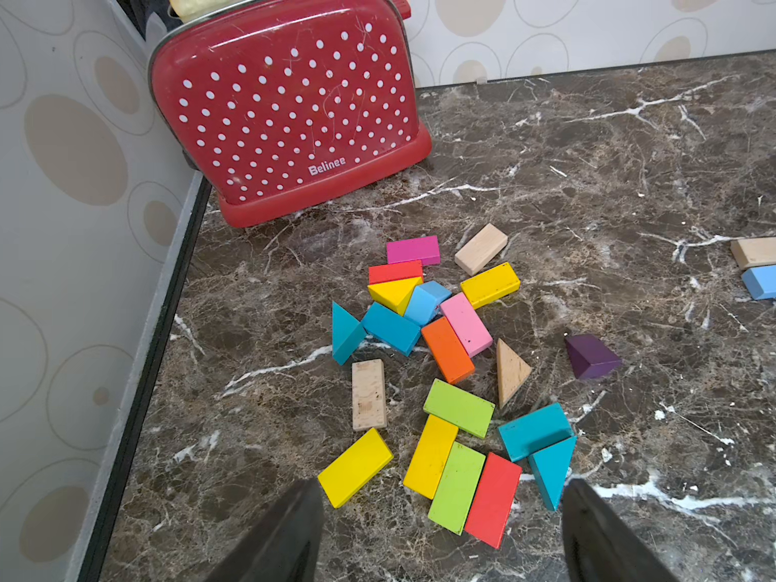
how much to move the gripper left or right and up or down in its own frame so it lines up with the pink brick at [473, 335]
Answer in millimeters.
Right: 37 mm and down: 92 mm.
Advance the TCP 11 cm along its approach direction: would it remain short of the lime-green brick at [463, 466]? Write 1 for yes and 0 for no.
1
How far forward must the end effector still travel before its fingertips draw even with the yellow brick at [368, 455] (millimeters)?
~149 mm.
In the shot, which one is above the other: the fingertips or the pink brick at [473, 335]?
The pink brick at [473, 335].
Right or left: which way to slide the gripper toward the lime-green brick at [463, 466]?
Right.
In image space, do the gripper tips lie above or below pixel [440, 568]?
Above.
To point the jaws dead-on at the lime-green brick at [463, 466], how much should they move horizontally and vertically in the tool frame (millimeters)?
Right: 23 mm and down: 158 mm.
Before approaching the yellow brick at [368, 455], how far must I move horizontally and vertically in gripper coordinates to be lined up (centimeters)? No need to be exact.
Left: 6 cm and down: 16 cm.
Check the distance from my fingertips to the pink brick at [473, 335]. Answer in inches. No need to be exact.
~10 in.
